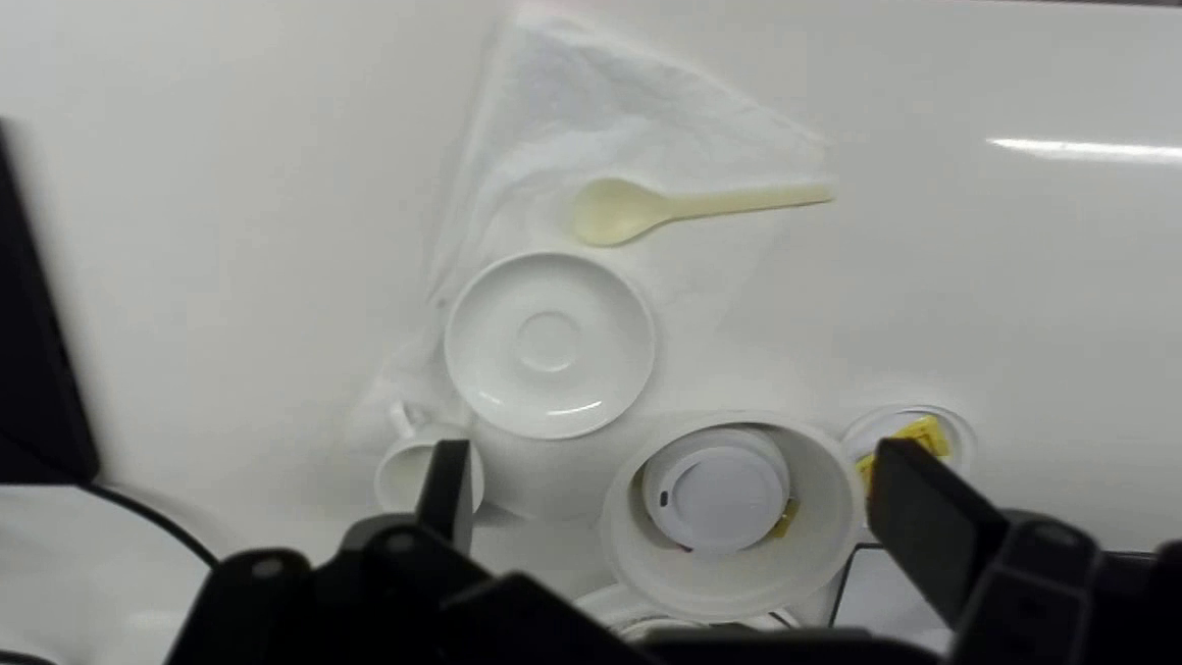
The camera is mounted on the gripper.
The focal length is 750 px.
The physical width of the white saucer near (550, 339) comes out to 12 centimeters.
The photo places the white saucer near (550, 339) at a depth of 43 centimeters.
